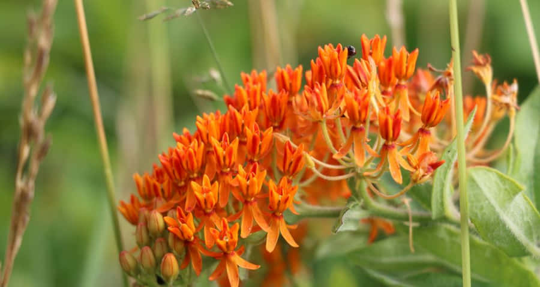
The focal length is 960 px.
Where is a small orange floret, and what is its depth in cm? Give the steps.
Pixel: (278, 209)
Edge pixels: (272, 250), (282, 177)
Span in pixels = √((282 − 272)² + (250 − 177)²) = 74 px
Actual span ≈ 1.4 cm
Distance = focal length × actual span / span in pixels = 960 × 1.4 / 74 = 18.2 cm
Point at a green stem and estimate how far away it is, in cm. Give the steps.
Pixel: (214, 54)
Edge pixels: (197, 11), (231, 94)
Span in pixels = √((231 − 197)² + (94 − 11)²) = 90 px
Actual span ≈ 2.0 cm
Distance = focal length × actual span / span in pixels = 960 × 2.0 / 90 = 21.3 cm
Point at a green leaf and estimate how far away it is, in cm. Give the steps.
Pixel: (446, 179)
Edge pixels: (436, 218), (474, 107)
Span in pixels = √((474 − 436)² + (218 − 107)²) = 117 px
Actual span ≈ 2.3 cm
Distance = focal length × actual span / span in pixels = 960 × 2.3 / 117 = 18.9 cm
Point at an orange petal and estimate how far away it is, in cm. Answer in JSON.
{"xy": [394, 165], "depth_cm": 17.9}
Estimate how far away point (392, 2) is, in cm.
26.4
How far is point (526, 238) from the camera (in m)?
0.189
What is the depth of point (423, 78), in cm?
21.4
